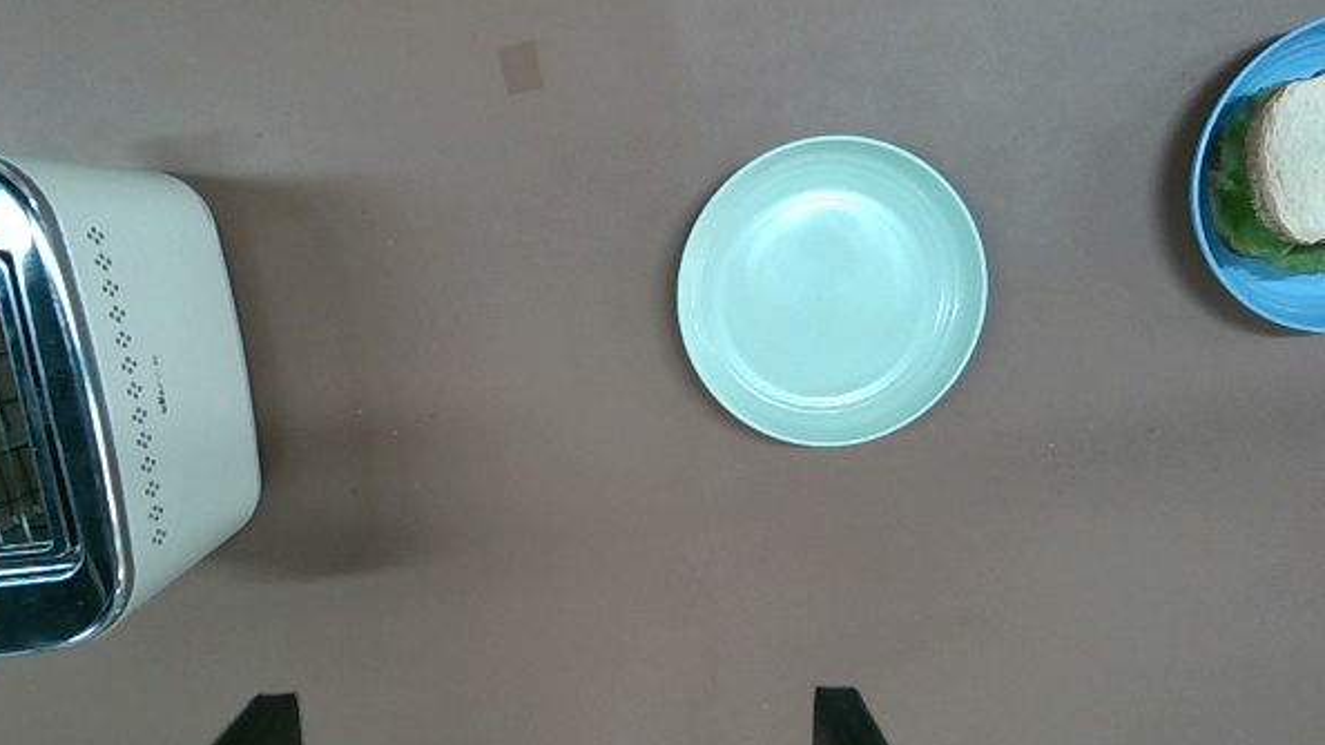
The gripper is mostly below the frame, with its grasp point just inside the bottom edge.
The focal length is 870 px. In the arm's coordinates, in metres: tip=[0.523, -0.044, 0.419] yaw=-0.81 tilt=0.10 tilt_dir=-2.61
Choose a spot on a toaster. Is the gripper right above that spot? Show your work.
Toaster: at (79, 451)
Where the gripper would land: (616, 358)
Gap right in the image ≈ -0.256 m
Gap up in the image ≈ -0.012 m
Image right, in the arm's axes = (cos(yaw), sin(yaw)) = (cos(-0.81), sin(-0.81)) = (0.689, -0.724)
Image up, in the arm's axes = (-sin(yaw), cos(yaw)) = (0.724, 0.689)
Move = gap right × image right + gap up × image up = -0.256 × (0.689, -0.724) + (-0.012) × (0.724, 0.689) = (-0.185, 0.177) m
Target = tip + move = (0.523, -0.044) + (-0.185, 0.177) = (0.338, 0.133) m
Distance to move = √((-0.185)² + 0.177²) = 0.256 m
Lined up (within 0.02 m)? 0.256 ≥ 0.02, so no
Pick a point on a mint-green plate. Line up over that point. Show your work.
Mint-green plate: at (830, 300)
Where the gripper would land: (616, 358)
Gap right in the image ≈ 0.142 m
Gap up in the image ≈ 0.037 m
Image right, in the arm's axes = (cos(yaw), sin(yaw)) = (cos(-0.81), sin(-0.81)) = (0.689, -0.724)
Image up, in the arm's axes = (-sin(yaw), cos(yaw)) = (0.724, 0.689)
Move = gap right × image right + gap up × image up = 0.142 × (0.689, -0.724) + 0.037 × (0.724, 0.689) = (0.125, -0.077) m
Target = tip + move = (0.523, -0.044) + (0.125, -0.077) = (0.648, -0.121) m
Distance to move = √(0.125² + (-0.077)²) = 0.147 m
Lined up before the move (within 0.02 m)? 0.147 ≥ 0.02, so no
